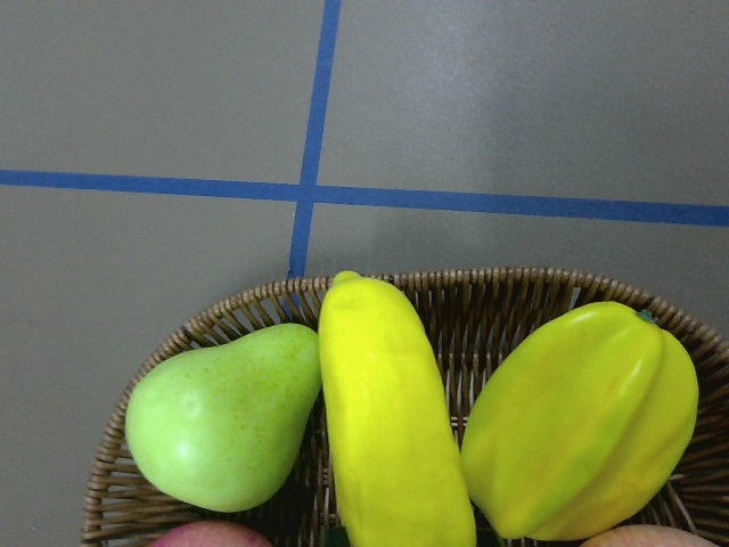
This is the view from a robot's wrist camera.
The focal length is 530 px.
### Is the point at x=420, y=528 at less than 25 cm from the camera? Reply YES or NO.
YES.

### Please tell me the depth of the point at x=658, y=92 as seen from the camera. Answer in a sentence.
In this image, the depth of the point at x=658, y=92 is roughly 26.9 cm.

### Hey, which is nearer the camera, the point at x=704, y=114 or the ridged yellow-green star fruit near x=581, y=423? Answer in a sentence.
From the camera's viewpoint, the closer of the point at x=704, y=114 and the ridged yellow-green star fruit near x=581, y=423 is the ridged yellow-green star fruit near x=581, y=423.

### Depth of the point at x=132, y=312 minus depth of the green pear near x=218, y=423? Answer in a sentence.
How much farther the point at x=132, y=312 is than the green pear near x=218, y=423 from the camera: 10.4 cm.

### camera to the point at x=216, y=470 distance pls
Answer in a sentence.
The point at x=216, y=470 has a depth from the camera of 20.1 cm.

